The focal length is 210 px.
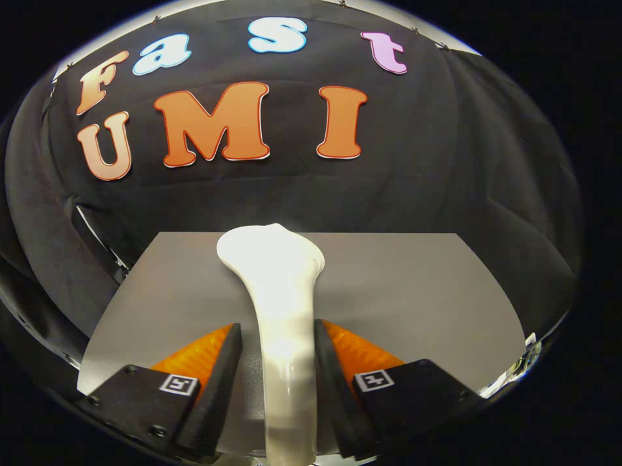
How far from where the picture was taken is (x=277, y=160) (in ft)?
2.278

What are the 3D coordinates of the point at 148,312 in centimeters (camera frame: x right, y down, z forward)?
(-14.9, 8.6, 14.1)

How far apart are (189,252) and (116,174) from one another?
717 millimetres

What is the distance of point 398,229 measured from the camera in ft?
3.260

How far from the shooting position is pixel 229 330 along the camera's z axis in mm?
123

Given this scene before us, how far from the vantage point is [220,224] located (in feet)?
2.613

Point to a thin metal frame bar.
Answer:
[103,244]

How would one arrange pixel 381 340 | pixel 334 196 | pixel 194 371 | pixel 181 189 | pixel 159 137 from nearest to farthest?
pixel 194 371 → pixel 381 340 → pixel 159 137 → pixel 181 189 → pixel 334 196

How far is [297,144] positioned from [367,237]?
0.535m

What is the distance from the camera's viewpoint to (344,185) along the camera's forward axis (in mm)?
817

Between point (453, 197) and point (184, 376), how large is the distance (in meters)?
1.085

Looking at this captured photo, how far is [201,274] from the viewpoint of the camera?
0.203 metres

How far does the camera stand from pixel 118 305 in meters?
0.140

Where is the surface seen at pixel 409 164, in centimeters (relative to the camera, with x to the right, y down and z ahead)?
(42.6, -33.0, 79.2)

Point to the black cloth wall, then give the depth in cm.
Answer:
[440, 182], 83.9 cm

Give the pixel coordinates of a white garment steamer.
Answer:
(280, 304)

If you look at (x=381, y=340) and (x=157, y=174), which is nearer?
(x=381, y=340)

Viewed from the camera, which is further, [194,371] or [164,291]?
[164,291]

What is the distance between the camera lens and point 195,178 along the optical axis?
0.655 meters

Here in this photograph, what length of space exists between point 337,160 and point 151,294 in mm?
745
